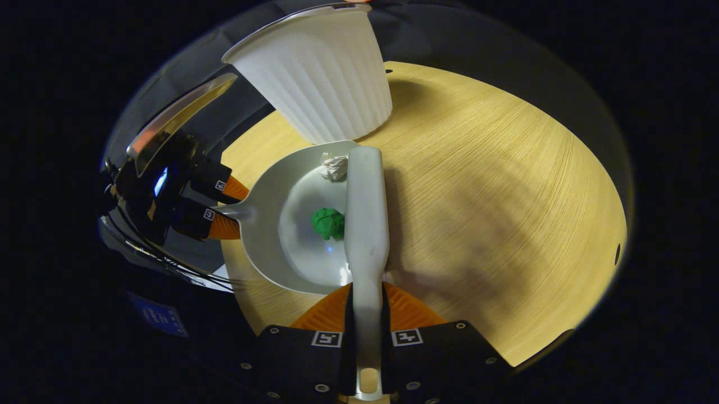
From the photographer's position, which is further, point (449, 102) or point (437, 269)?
point (449, 102)

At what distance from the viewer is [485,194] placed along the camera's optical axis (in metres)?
0.181

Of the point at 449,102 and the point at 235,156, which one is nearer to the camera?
the point at 449,102

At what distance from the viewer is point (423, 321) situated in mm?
80

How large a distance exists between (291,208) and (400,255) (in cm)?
15.1

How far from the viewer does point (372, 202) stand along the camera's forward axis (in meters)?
0.142

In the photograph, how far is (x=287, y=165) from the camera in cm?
21.3

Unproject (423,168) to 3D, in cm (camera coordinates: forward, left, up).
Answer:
(21.9, -8.1, 5.7)

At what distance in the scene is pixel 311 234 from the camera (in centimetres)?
20.7

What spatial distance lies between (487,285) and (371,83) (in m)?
0.304

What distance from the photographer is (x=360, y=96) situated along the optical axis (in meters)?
0.189

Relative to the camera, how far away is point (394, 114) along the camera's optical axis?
0.915 ft

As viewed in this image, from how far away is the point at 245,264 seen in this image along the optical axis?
235 millimetres

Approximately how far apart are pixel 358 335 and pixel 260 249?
0.150 metres

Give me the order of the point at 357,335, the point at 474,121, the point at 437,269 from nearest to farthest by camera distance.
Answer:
1. the point at 357,335
2. the point at 437,269
3. the point at 474,121

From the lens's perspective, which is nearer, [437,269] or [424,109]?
[437,269]

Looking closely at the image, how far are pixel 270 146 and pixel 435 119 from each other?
0.328 m

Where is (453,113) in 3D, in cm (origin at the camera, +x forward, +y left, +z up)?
(24.6, -16.3, 18.7)

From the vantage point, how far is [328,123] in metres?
0.217

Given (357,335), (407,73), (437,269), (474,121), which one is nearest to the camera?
(357,335)

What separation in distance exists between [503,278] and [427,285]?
92 mm

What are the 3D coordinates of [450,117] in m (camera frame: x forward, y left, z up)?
(0.244, -0.152, 0.172)

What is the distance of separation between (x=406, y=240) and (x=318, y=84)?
22.2cm
